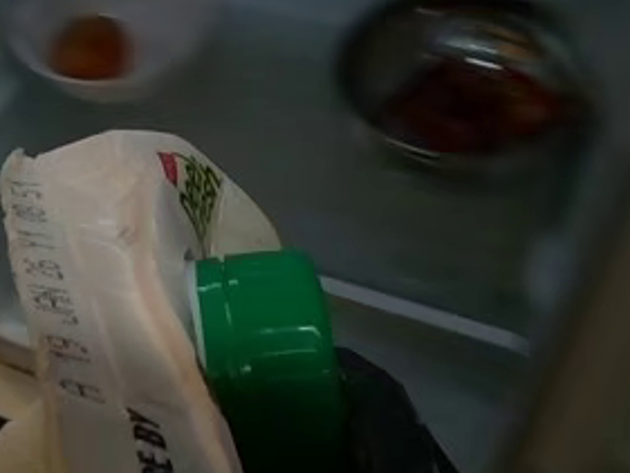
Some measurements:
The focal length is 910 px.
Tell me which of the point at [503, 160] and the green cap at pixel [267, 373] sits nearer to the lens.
The green cap at pixel [267, 373]
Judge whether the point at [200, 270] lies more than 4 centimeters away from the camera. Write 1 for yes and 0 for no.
1
